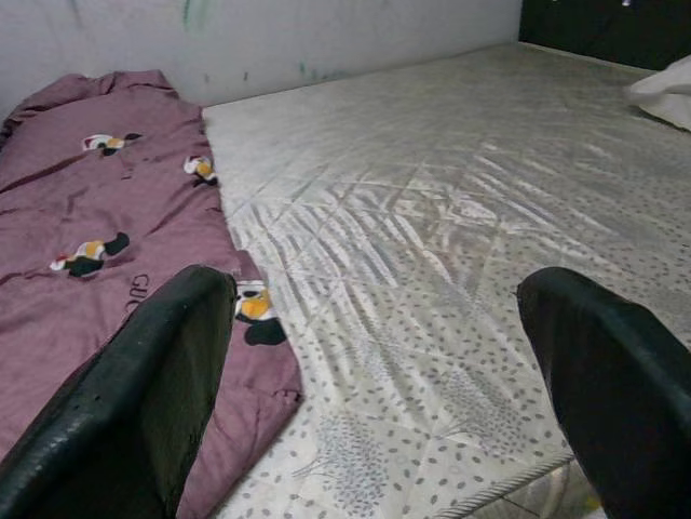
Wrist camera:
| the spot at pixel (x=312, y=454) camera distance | 17.2 inches |
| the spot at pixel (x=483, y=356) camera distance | 20.1 inches |
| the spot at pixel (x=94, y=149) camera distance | 40.7 inches |
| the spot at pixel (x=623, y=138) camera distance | 36.4 inches |
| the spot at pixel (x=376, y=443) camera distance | 17.3 inches |
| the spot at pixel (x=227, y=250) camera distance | 26.7 inches |
